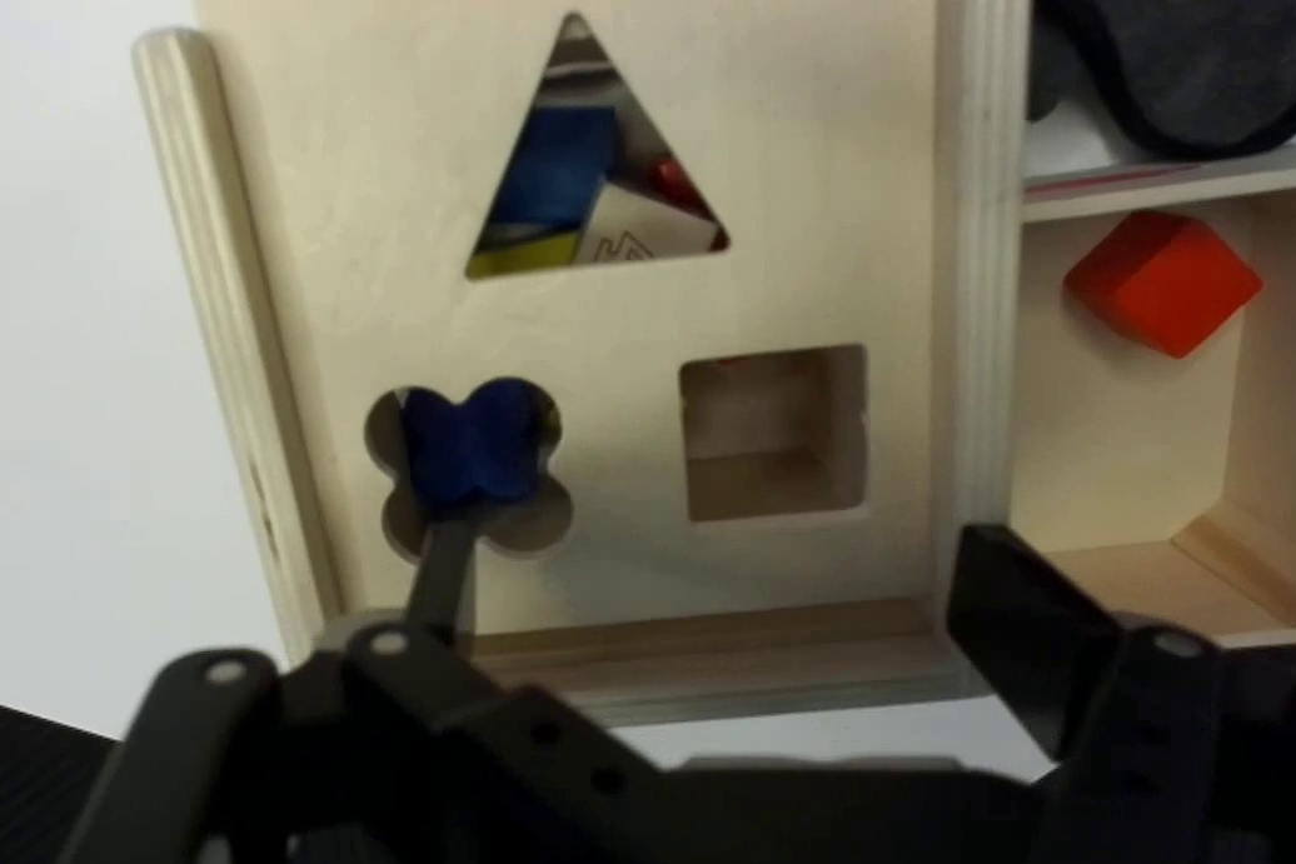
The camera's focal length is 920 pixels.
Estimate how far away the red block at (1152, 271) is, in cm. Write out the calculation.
Real size ≈ 3.9 cm
Edges: (1112, 231), (1212, 331)
Size in pixels = √((1212 − 1112)² + (331 − 231)²) = 141 px
Depth = focal length × real size / size in pixels = 920 × 3.9 / 141 = 25.4 cm
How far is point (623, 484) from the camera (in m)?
0.173
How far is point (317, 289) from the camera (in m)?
0.164
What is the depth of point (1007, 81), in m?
0.139
